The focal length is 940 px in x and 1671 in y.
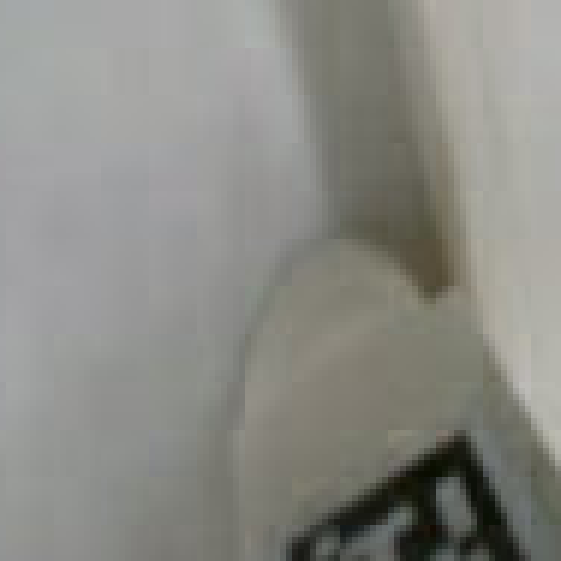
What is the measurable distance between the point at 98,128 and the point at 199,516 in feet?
0.12

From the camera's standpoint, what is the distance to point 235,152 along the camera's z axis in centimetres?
14.4

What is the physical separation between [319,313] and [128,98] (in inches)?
1.34

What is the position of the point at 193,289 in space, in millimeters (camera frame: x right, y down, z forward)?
(-13, 1, 146)

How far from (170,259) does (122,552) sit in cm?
2.8

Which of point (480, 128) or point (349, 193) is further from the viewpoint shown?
point (349, 193)

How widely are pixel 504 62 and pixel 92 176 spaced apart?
61 millimetres

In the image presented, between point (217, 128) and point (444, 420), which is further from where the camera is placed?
point (217, 128)

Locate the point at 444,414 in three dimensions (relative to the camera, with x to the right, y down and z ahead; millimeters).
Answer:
(18, 8, 102)

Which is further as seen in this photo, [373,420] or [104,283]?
[104,283]

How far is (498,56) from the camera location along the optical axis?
11.8cm

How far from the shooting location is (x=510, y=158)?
12.0 centimetres

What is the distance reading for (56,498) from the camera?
149 mm

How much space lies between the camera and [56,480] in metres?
0.15

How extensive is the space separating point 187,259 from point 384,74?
3.4cm

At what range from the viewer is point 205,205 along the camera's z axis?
0.14 m

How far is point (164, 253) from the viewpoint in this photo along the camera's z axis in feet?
0.48

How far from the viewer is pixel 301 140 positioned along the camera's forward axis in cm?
14.5

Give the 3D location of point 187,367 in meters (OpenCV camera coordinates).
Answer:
(-0.014, 0.008, 0.148)

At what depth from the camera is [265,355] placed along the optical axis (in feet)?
0.46

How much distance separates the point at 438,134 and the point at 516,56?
0.038ft
